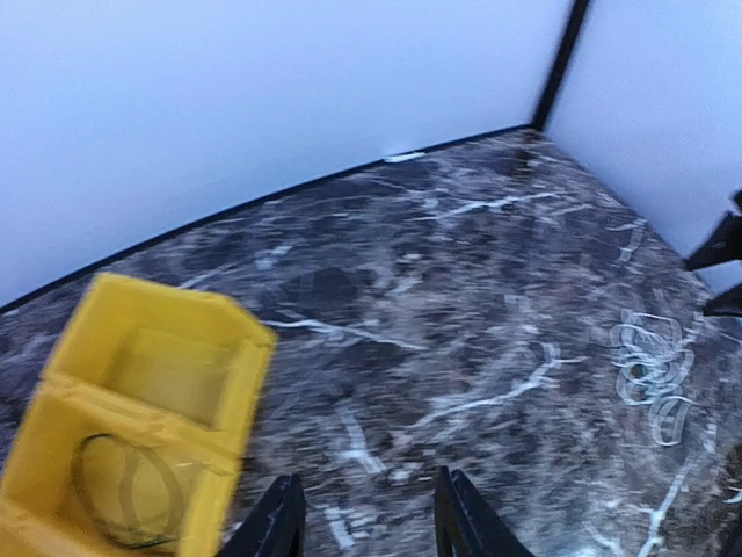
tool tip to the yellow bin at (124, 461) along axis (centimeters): 13.7
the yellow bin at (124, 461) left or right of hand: left
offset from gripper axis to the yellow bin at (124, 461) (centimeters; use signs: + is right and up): -22.0, -18.3
